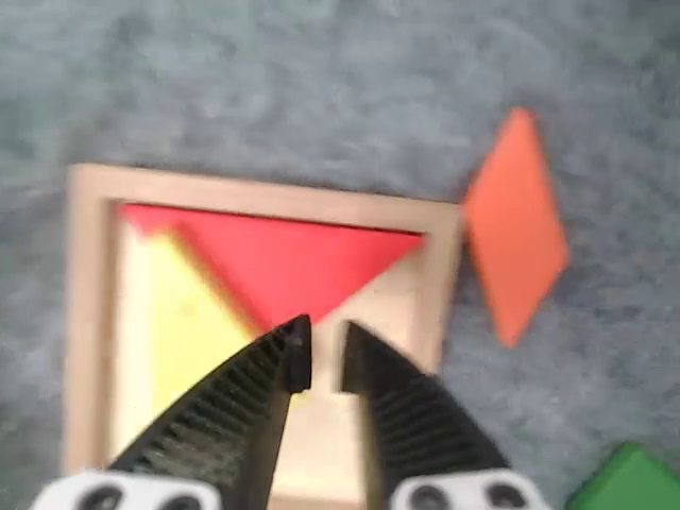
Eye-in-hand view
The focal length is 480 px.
range the point at [587, 453] to the red triangle located at [277, 256] - 131 mm
estimated depth of the red triangle located at [277, 256] - 152 mm
distance between the point at [305, 253] and the point at [641, 143] - 113 mm
the point at [82, 221] ↔ the point at [257, 168] distance - 57 mm
viewer distance to the point at [252, 420] - 89 mm
